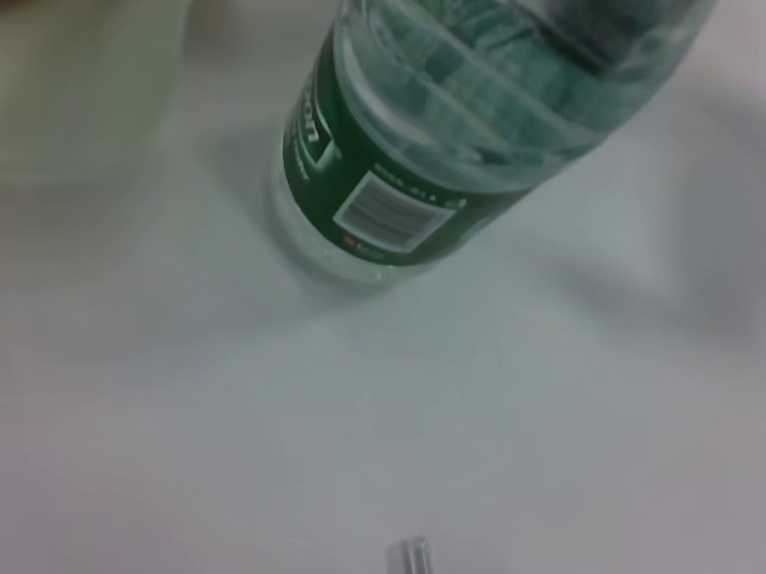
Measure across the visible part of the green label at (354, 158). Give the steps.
True span: about 5.2 cm
Opposite edges: (296, 112), (461, 243)
Span in the image = sqrt((461 - 296)^2 + (243 - 112)^2) = 211 px
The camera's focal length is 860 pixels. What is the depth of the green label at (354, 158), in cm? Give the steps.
Depth = focal length * true span / span in the image = 860 * 5.2 / 211 = 21.2 cm
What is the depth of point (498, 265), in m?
0.264
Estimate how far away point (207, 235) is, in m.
0.245
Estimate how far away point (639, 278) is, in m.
0.275
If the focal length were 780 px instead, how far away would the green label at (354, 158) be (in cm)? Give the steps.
Depth = focal length * true span / span in the image = 780 * 5.2 / 211 = 19.2 cm
